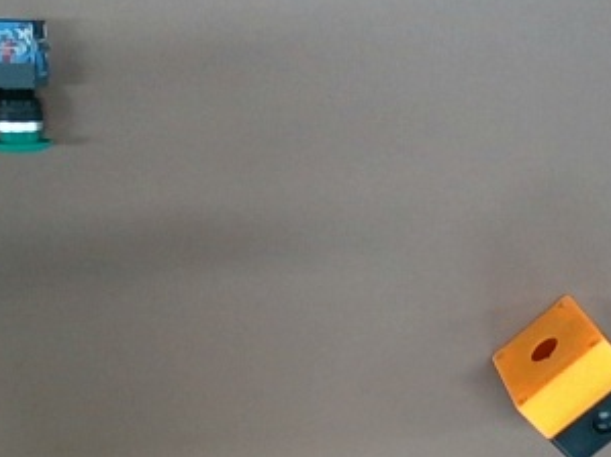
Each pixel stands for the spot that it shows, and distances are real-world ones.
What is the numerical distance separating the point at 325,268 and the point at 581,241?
7.03 inches

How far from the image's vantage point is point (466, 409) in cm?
58.2

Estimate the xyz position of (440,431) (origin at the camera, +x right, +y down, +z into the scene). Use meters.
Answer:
(0.102, 0.154, 0.588)

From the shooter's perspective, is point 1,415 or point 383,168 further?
point 1,415

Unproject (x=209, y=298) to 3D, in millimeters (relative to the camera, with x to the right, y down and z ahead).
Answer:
(-66, 50, 553)

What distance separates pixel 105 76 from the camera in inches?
19.95

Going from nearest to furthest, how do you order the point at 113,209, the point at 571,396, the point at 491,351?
the point at 571,396 → the point at 113,209 → the point at 491,351

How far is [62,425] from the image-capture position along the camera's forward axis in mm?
581

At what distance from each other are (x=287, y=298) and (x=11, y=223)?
7.54 inches

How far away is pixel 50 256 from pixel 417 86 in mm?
270

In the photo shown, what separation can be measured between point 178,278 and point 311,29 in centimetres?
18.9

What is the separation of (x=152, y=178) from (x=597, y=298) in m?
0.322

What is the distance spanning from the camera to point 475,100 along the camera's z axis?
20.20 inches

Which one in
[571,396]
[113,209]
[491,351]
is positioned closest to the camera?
[571,396]

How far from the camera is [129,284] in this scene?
54.9cm

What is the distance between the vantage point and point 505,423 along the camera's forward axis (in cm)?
58.6

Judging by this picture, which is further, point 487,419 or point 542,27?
point 487,419

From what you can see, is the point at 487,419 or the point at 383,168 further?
the point at 487,419

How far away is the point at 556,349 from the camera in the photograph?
1.687 feet

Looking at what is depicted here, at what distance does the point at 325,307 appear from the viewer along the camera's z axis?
55.6 cm

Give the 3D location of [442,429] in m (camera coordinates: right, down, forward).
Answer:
(0.104, 0.153, 0.588)

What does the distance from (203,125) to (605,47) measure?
0.860 ft

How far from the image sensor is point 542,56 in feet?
1.656
